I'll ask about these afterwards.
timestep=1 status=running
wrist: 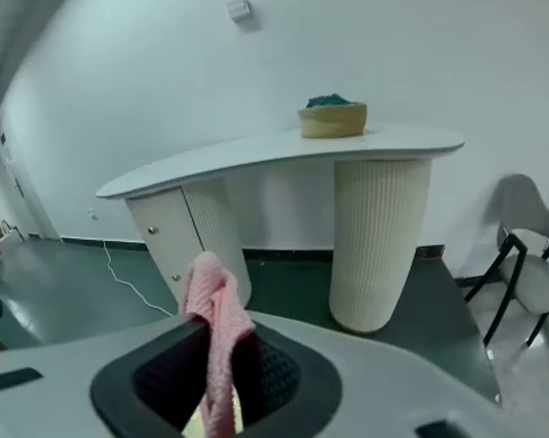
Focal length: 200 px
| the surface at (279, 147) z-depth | 55.5 centimetres |
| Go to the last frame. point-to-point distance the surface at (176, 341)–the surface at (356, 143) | 51.2 centimetres |
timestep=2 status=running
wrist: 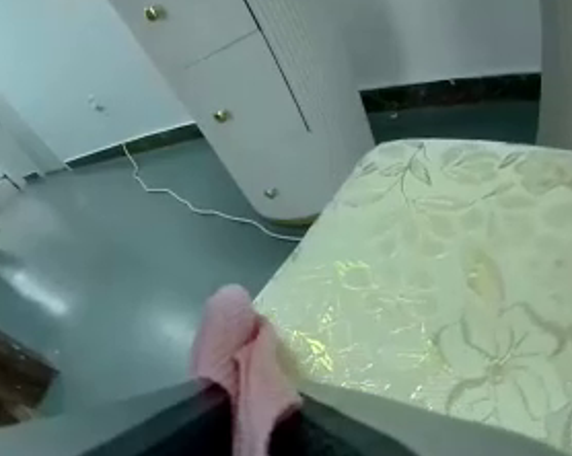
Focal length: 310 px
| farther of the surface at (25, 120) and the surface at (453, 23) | The surface at (25, 120) |
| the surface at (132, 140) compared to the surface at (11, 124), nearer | The surface at (132, 140) |
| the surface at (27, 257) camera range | 156.2 centimetres |
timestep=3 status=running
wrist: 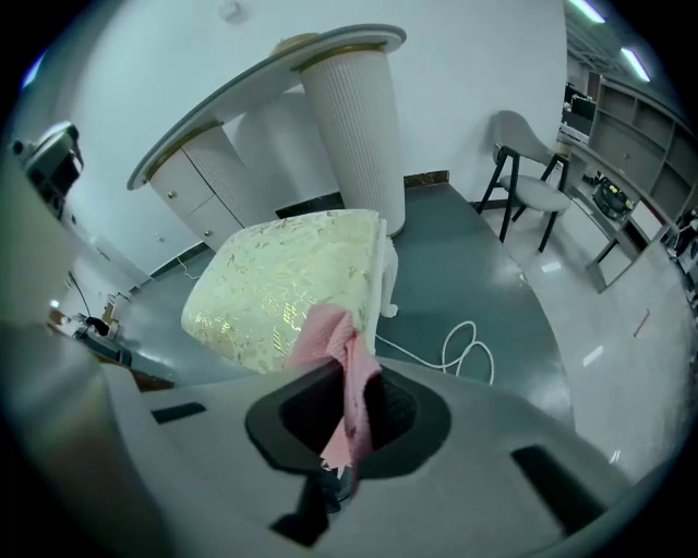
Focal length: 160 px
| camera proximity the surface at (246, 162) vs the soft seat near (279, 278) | The soft seat near (279, 278) |
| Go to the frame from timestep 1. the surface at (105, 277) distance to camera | 119.8 centimetres |
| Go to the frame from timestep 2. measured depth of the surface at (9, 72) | 162.1 centimetres |
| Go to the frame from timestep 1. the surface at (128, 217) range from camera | 132.6 centimetres |
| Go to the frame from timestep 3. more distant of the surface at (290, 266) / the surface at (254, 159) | The surface at (254, 159) |
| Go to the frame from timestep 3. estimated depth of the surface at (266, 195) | 99.7 centimetres |
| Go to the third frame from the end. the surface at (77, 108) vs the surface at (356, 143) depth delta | 41.2 centimetres |
